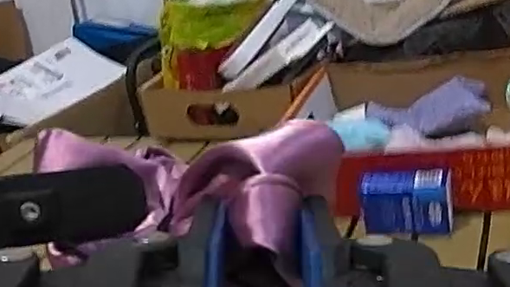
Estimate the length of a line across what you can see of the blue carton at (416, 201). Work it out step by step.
Actual size ≈ 7.3 cm
Edges: (360, 201), (451, 201)
Size in the image = 451 − 360 = 91 px
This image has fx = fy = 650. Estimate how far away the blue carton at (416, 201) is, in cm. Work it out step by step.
Distance = focal length × actual size ÷ size in the image = 650 × 7.3 ÷ 91 = 52.1 cm
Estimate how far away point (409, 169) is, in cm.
51.3
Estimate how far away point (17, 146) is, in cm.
94.0
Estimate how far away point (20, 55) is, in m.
1.701
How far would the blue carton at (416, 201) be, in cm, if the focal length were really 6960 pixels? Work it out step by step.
Distance = focal length × actual size ÷ size in the image = 6960 × 7.3 ÷ 91 = 558.3 cm
